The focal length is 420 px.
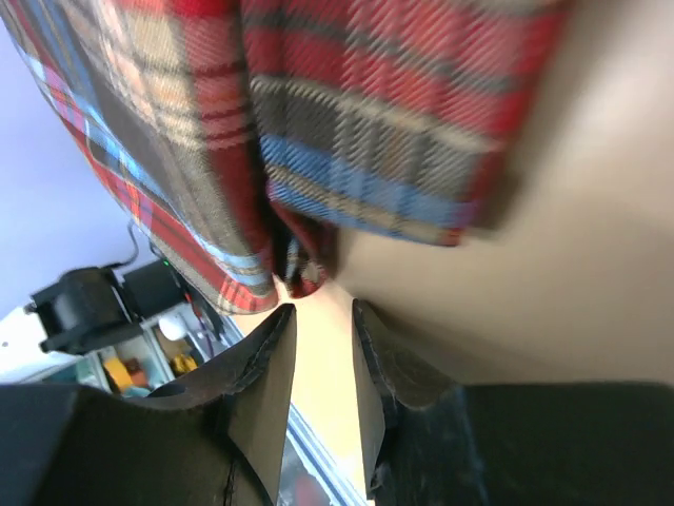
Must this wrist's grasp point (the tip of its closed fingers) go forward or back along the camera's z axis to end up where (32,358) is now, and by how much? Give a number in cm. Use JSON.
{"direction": "forward", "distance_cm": 25.8}

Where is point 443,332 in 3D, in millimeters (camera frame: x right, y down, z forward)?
(28, 20, 110)

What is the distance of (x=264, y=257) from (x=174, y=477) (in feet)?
0.246

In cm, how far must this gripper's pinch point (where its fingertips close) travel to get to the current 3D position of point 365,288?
2.2

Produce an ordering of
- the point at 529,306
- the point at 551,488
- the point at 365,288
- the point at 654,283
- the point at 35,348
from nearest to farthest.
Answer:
the point at 551,488 → the point at 654,283 → the point at 529,306 → the point at 365,288 → the point at 35,348

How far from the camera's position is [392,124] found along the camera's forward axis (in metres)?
0.067

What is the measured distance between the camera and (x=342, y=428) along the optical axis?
0.719 feet

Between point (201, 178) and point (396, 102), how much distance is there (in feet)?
0.144

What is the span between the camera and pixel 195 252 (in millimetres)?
168

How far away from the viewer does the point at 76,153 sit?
636mm

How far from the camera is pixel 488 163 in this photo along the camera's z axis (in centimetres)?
6.9

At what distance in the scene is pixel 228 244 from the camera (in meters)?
0.108

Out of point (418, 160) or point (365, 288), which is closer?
point (418, 160)

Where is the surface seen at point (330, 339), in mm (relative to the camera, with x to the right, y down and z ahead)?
(-4, 36, 180)

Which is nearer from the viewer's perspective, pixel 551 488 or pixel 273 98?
pixel 551 488

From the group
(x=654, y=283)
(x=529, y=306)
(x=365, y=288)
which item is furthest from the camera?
(x=365, y=288)

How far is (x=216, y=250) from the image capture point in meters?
0.113

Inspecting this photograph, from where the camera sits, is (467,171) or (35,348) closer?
(467,171)

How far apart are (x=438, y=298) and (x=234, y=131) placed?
6.2 cm

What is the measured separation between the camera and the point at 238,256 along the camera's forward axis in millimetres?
113

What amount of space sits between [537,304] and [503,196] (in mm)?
22

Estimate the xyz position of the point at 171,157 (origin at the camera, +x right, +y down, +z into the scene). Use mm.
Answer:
(-35, -20, 85)

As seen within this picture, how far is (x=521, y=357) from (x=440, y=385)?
26mm

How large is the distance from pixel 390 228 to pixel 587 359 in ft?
0.144

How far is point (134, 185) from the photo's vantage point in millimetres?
165

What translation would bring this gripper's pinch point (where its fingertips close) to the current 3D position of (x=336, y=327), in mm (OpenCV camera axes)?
(4, 9, 19)

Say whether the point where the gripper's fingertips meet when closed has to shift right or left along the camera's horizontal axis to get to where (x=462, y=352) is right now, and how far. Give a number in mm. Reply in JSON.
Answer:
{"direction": "right", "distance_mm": 37}
